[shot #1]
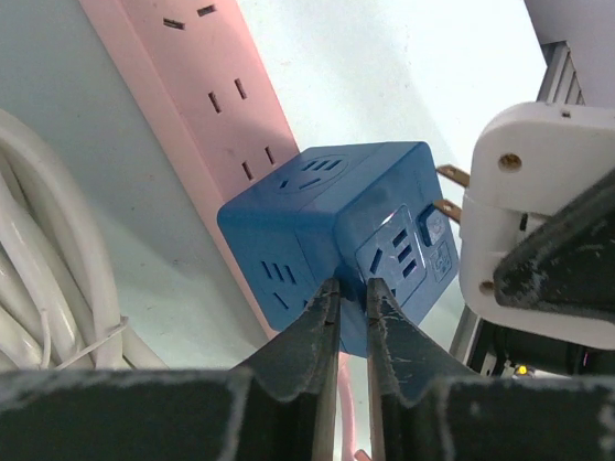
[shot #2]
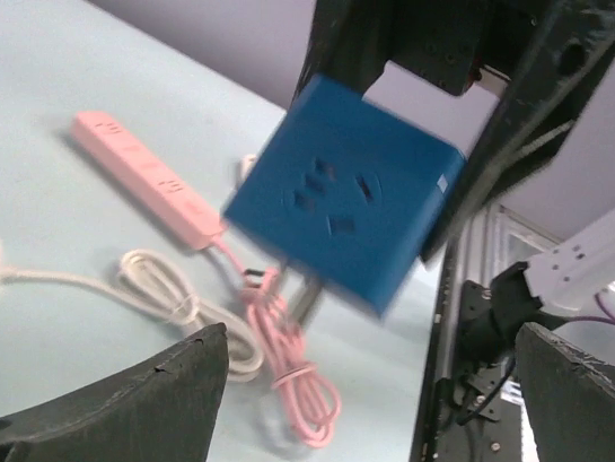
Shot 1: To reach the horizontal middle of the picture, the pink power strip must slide right.
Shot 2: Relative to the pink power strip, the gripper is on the right.
